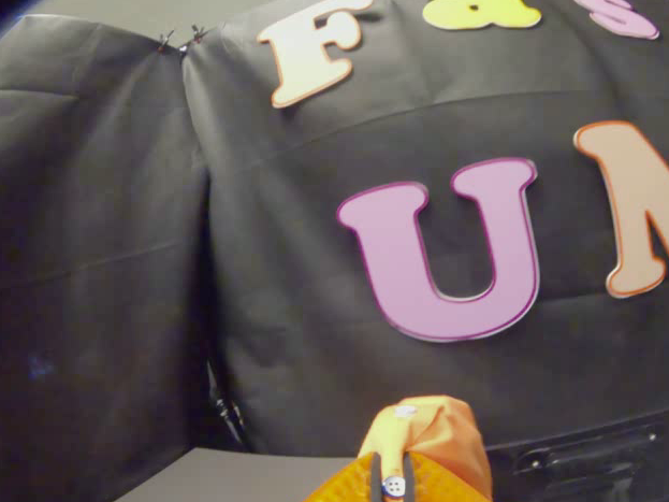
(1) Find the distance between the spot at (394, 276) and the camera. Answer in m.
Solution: 0.533 metres
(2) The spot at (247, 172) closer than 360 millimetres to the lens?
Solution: no
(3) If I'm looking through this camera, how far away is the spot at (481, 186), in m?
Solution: 0.465 metres
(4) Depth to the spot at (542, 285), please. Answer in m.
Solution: 0.437 metres
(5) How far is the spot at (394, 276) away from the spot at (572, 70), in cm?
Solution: 49.7 centimetres
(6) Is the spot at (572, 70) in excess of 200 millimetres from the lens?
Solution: yes
